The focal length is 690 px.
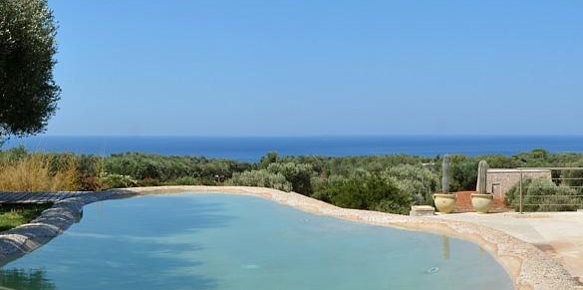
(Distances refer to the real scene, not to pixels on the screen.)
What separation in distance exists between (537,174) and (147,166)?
12.2 meters

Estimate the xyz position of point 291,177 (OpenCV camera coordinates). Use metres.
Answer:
(-0.05, 1.06, 22.57)

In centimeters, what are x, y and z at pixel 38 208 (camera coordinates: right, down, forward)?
(-540, 137, 1432)

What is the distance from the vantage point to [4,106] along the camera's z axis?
12.3 metres

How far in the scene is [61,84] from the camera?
47.5ft

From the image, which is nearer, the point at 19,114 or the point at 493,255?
the point at 493,255

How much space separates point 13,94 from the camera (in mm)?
12282

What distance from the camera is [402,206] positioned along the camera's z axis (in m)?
16.5

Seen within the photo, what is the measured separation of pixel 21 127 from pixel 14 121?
13.7 inches

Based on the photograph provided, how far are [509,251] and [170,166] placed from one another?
16.5 metres

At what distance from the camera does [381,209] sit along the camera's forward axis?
16.5 m

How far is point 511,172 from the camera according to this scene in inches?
729

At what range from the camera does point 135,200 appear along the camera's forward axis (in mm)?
17418

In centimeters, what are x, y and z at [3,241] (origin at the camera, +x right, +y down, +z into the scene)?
(-425, 143, 984)

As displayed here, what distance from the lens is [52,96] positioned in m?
14.0

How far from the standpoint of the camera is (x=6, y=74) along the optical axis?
12.2 metres

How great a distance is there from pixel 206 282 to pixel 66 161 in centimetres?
1196

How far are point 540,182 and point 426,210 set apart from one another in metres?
4.61

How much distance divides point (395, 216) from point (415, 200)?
453 centimetres
